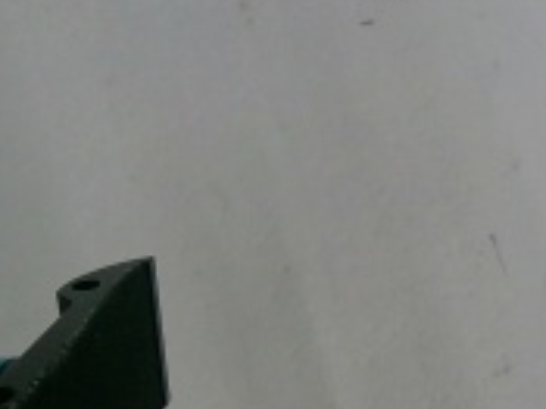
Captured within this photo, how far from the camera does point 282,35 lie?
231 millimetres

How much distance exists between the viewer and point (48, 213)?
21.6 cm

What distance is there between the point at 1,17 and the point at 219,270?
102 millimetres

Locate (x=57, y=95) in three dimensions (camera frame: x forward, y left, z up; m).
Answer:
(0.221, 0.065, 0.033)

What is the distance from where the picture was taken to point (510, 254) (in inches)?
8.92

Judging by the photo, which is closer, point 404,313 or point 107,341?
point 107,341

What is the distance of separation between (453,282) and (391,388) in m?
0.041

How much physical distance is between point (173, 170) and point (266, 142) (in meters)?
0.031

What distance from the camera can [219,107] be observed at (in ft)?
0.739

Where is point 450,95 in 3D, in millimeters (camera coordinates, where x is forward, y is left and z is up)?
(233, -62, 38)

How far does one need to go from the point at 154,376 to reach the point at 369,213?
0.437 ft

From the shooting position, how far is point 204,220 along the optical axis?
21.9 cm

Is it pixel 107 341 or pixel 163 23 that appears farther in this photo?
pixel 163 23

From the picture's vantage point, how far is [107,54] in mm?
225

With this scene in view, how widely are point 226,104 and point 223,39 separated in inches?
0.86

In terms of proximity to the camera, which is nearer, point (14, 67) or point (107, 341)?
point (107, 341)

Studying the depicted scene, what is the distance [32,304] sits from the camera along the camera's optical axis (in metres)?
0.211

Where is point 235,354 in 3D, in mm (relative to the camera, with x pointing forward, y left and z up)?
(214, 11, -47)

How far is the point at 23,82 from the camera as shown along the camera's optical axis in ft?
0.725

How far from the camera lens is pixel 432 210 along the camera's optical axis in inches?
8.91

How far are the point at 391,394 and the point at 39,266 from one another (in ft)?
0.383
